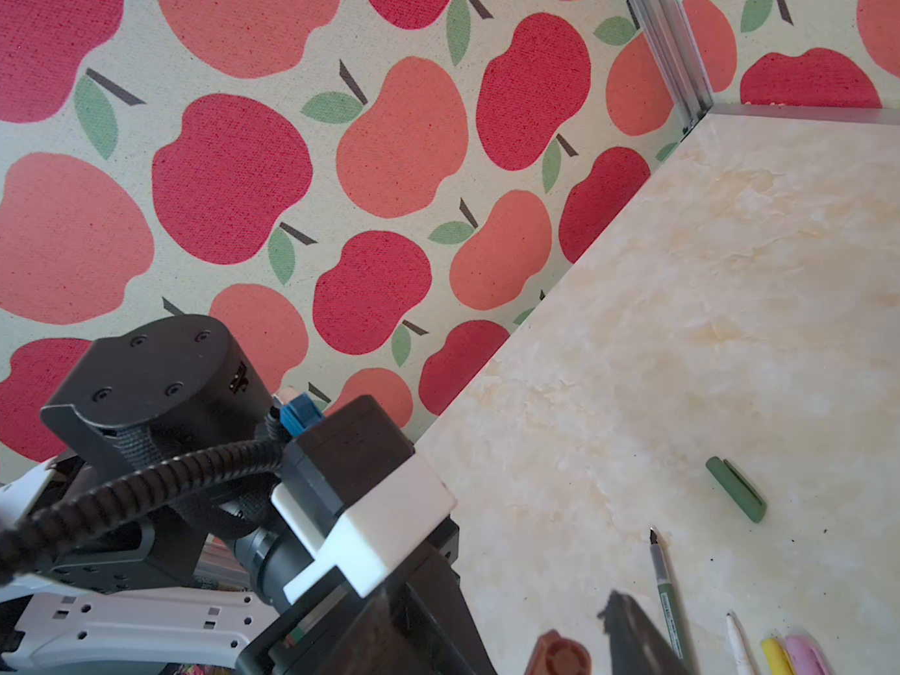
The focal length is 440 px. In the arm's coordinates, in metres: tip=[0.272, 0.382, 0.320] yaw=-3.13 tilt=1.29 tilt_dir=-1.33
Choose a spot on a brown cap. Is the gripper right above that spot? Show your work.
Brown cap: at (558, 669)
Going straight down, the gripper lands at: (549, 639)
Gap right in the picture: about 0.002 m
Gap up in the picture: about -0.006 m
Picture right, in the arm's axes = (cos(yaw), sin(yaw)) = (cos(-3.13), sin(-3.13)) = (-1.000, -0.012)
Picture up, in the arm's axes = (-sin(yaw), cos(yaw)) = (0.012, -1.000)
Move = gap right * picture right + gap up * picture up = 0.002 * (-1.000, -0.012) + (-0.006) * (0.012, -1.000) = (-0.002, 0.006) m
Goal = tip + move = (0.272, 0.382) + (-0.002, 0.006) = (0.270, 0.388) m
Length of the move = sqrt((-0.002)^2 + 0.006^2) = 0.006 m
Lined up (within 0.02 m)? 0.006 < 0.02, so yes
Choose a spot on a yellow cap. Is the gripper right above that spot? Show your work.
Yellow cap: at (779, 663)
Going straight down, the gripper lands at: (549, 639)
Gap right in the picture: about 0.007 m
Gap up in the picture: about 0.033 m (measured parallel to the ground, though from here the point appears below the landing spot)
Picture right, in the arm's axes = (cos(yaw), sin(yaw)) = (cos(-3.13), sin(-3.13)) = (-1.000, -0.012)
Picture up, in the arm's axes = (-sin(yaw), cos(yaw)) = (0.012, -1.000)
Move = gap right * picture right + gap up * picture up = 0.007 * (-1.000, -0.012) + 0.033 * (0.012, -1.000) = (-0.007, -0.033) m
Goal = tip + move = (0.272, 0.382) + (-0.007, -0.033) = (0.265, 0.349) m
Length of the move = sqrt((-0.007)^2 + (-0.033)^2) = 0.034 m
Lined up (within 0.02 m)? 0.034 >= 0.02, so no
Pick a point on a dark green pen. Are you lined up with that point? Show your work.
Dark green pen: at (658, 553)
Going straight down, the gripper lands at: (549, 639)
Gap right in the picture: about -0.054 m (measured parallel to the ground, though from here the point appears right of the landing spot)
Gap up in the picture: about 0.117 m
Picture right, in the arm's axes = (cos(yaw), sin(yaw)) = (cos(-3.13), sin(-3.13)) = (-1.000, -0.012)
Picture up, in the arm's axes = (-sin(yaw), cos(yaw)) = (0.012, -1.000)
Move = gap right * picture right + gap up * picture up = -0.054 * (-1.000, -0.012) + 0.117 * (0.012, -1.000) = (0.055, -0.116) m
Goal = tip + move = (0.272, 0.382) + (0.055, -0.116) = (0.327, 0.266) m
Length of the move = sqrt(0.055^2 + (-0.116)^2) = 0.128 m
Lined up (within 0.02 m)? 0.128 >= 0.02, so no
